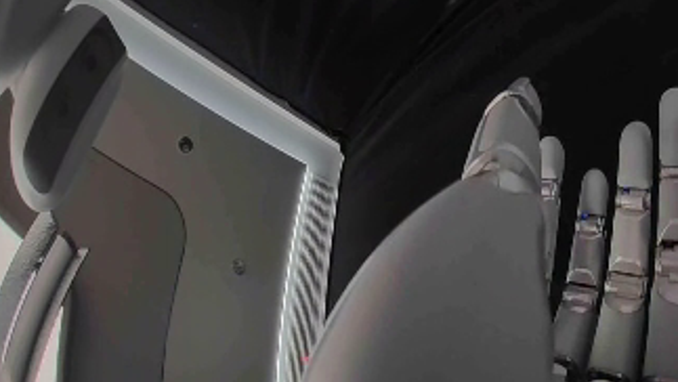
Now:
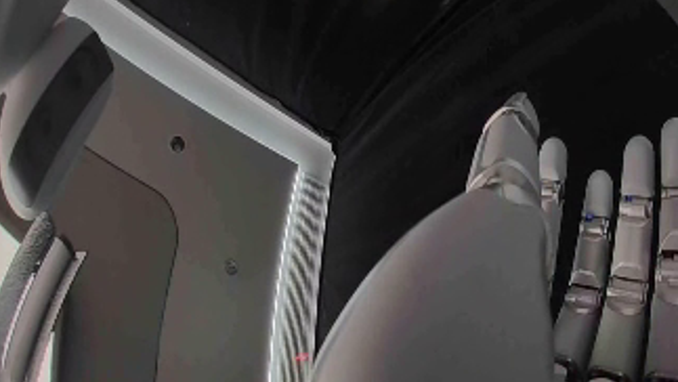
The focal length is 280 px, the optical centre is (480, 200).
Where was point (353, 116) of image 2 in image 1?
[361, 116]
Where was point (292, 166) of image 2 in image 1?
[300, 167]
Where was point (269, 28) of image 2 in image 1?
[276, 29]
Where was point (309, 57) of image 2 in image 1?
[317, 58]
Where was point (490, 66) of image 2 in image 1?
[498, 63]
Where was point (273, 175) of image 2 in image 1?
[281, 175]
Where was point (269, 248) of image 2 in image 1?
[277, 248]
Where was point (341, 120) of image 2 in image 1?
[349, 121]
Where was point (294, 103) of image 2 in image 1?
[302, 104]
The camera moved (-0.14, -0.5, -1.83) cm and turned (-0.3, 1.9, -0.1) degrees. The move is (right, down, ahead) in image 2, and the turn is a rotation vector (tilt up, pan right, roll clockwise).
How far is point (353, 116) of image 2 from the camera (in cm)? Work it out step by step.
Same point in image 1: (361, 116)
Lens distortion: too large to triangulate
Estimated depth ≈ 154.0 cm
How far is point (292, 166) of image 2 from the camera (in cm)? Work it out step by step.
Same point in image 1: (300, 167)
Lens distortion: too large to triangulate
Estimated depth ≈ 143.4 cm
